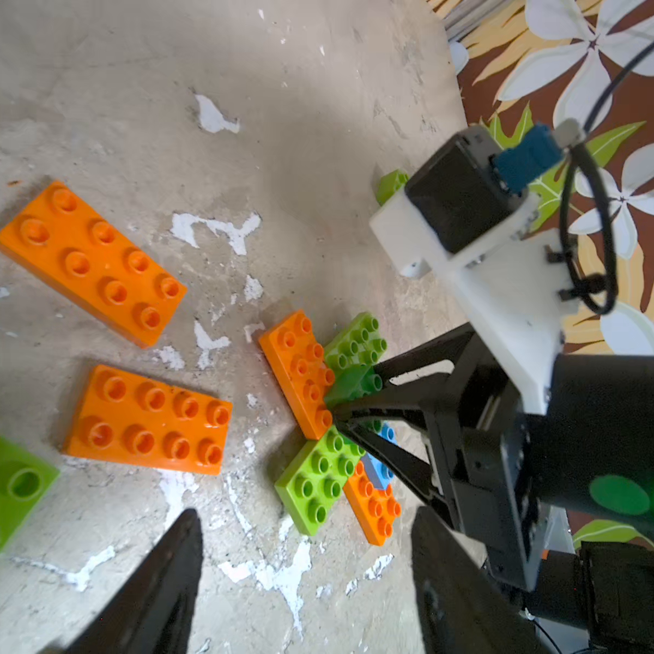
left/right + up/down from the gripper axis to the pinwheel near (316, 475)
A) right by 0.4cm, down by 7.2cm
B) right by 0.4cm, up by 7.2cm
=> A) right by 0.4cm, down by 7.2cm
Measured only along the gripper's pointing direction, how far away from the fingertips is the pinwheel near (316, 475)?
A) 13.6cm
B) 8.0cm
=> B) 8.0cm
